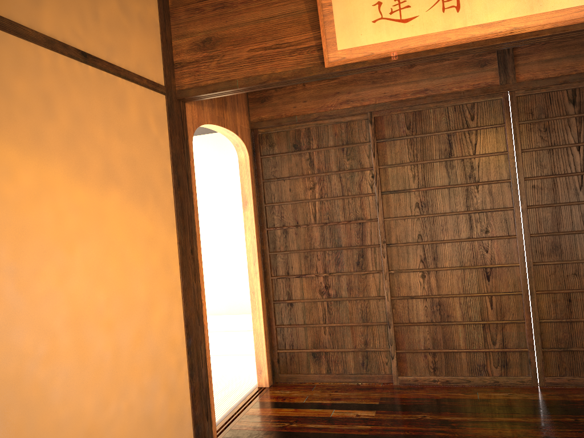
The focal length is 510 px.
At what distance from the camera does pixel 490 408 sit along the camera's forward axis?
310 cm

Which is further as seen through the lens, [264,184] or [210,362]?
[264,184]

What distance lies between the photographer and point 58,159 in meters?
1.95

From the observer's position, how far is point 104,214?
2178 mm

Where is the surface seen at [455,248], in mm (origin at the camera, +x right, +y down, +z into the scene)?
(1155, 314, 3562)

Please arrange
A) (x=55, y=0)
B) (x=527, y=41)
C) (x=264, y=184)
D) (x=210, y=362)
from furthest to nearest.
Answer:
(x=264, y=184), (x=210, y=362), (x=527, y=41), (x=55, y=0)

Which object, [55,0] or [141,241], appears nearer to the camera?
[55,0]

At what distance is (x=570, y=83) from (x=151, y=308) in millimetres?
2972

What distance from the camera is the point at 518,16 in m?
2.34

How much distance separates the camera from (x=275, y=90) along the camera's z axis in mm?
3926

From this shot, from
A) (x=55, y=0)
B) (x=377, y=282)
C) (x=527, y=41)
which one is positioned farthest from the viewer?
(x=377, y=282)

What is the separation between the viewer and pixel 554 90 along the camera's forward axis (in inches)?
133

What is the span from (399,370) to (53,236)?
268 centimetres

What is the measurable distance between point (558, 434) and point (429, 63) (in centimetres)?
244

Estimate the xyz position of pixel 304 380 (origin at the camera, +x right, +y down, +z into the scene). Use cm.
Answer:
(9, 136, 390)

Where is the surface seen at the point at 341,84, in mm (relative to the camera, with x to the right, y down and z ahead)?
(369, -899, 3779)

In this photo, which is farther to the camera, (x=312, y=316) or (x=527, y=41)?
(x=312, y=316)

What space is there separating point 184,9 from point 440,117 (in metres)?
1.88

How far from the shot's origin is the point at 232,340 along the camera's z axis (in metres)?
5.52

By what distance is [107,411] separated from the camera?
208 centimetres

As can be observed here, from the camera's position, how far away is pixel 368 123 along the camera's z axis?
3784mm

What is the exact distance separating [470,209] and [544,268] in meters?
0.62

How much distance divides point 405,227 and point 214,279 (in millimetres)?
4176
